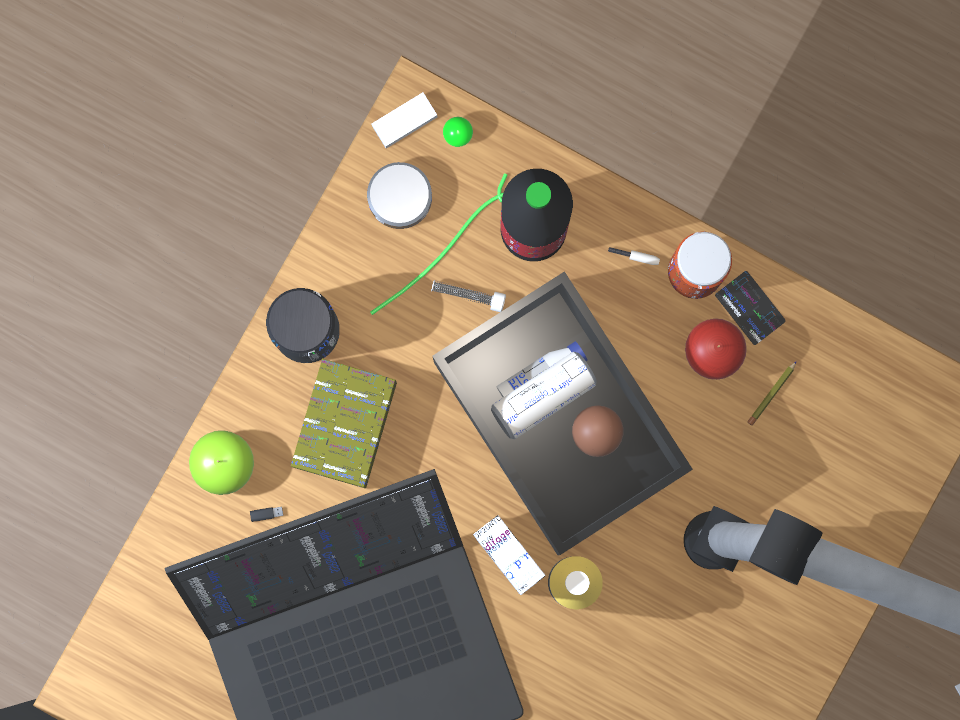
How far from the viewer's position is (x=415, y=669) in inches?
132.19

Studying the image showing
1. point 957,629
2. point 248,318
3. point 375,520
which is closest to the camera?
point 957,629

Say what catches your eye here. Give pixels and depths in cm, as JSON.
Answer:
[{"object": "jar", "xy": [303, 325], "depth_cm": 327.6}, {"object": "block", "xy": [404, 120], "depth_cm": 341.0}]

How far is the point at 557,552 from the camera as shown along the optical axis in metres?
3.309

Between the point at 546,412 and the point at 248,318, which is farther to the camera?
the point at 248,318

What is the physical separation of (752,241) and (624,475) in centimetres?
91.7

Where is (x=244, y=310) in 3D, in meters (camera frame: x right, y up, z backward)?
(-0.382, 0.080, -4.191)

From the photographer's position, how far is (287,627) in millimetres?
3363

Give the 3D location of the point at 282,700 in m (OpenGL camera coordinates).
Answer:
(-0.256, -0.442, -3.356)

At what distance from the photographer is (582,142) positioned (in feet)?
13.822

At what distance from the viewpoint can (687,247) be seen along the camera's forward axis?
10.720 ft

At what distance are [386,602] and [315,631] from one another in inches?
3.92

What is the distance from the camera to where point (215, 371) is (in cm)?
418.3

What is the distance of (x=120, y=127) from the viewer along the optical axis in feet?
13.832

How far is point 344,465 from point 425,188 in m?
0.379

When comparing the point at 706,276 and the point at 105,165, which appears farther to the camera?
the point at 105,165

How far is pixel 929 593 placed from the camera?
2829 mm

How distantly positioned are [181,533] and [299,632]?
0.203 m
